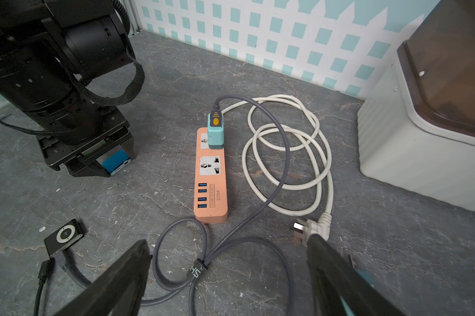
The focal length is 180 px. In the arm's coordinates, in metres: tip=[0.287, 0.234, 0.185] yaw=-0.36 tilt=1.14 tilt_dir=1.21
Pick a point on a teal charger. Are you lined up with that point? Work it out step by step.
Teal charger: at (215, 134)
Where the gripper would land if lowered straight down: (224, 284)
Error right in the image ≈ -0.016 m
Error up in the image ≈ 0.177 m
Image right, in the arm's axes = (cos(yaw), sin(yaw)) = (cos(-0.36), sin(-0.36)) = (0.936, -0.352)
Image up, in the arm's axes = (-sin(yaw), cos(yaw)) = (0.352, 0.936)
Move = error right × image right + error up × image up = -0.016 × (0.936, -0.352) + 0.177 × (0.352, 0.936) = (0.047, 0.171) m
Goal = tip + move = (0.287, 0.234) + (0.047, 0.171) = (0.334, 0.405) m
Distance to move = √(0.047² + 0.171²) = 0.177 m
Lined up (within 0.02 m)? 0.177 ≥ 0.02, so no
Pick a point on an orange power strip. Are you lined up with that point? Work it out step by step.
Orange power strip: at (211, 202)
Where the gripper would land if lowered straight down: (224, 284)
Error right in the image ≈ -0.020 m
Error up in the image ≈ 0.091 m
Image right, in the arm's axes = (cos(yaw), sin(yaw)) = (cos(-0.36), sin(-0.36)) = (0.936, -0.352)
Image up, in the arm's axes = (-sin(yaw), cos(yaw)) = (0.352, 0.936)
Move = error right × image right + error up × image up = -0.020 × (0.936, -0.352) + 0.091 × (0.352, 0.936) = (0.013, 0.092) m
Goal = tip + move = (0.287, 0.234) + (0.013, 0.092) = (0.300, 0.326) m
Distance to move = √(0.013² + 0.092²) = 0.093 m
Lined up (within 0.02 m)? 0.093 ≥ 0.02, so no
